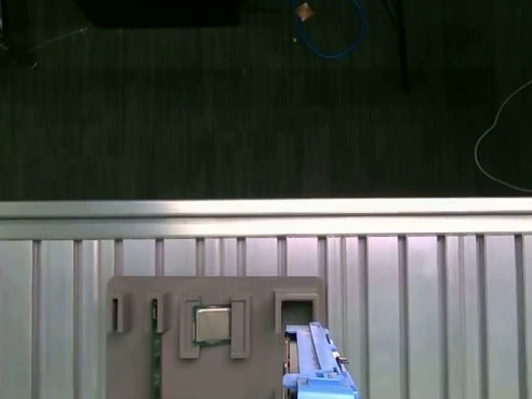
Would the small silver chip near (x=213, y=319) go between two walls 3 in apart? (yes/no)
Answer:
yes
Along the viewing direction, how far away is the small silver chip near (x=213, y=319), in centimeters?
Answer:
39.7 cm
